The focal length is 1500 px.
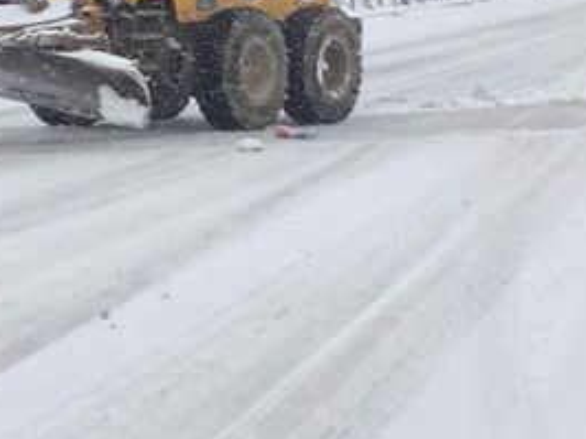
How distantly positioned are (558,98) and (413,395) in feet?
35.0

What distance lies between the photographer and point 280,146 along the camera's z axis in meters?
11.4

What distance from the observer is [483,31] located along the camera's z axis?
31.2m

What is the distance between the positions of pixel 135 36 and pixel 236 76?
0.93m

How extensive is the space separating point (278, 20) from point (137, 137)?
211cm

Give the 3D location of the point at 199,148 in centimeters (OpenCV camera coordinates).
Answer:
(-70, -53, 1122)

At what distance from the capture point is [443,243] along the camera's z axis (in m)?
7.29

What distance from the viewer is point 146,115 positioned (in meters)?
11.5

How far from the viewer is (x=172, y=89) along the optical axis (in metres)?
12.5

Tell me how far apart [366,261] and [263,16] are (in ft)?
19.5

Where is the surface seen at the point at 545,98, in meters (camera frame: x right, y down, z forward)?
(2.53, -1.22, 15.04)

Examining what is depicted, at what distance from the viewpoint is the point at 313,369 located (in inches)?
201

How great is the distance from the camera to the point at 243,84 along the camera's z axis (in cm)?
1230

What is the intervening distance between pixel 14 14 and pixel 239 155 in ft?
6.32

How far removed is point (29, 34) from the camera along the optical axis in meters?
10.7

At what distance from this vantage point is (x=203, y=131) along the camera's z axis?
1261cm

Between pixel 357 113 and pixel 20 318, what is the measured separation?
343 inches

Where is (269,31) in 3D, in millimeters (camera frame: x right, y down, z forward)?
(-193, -1571, 12515)
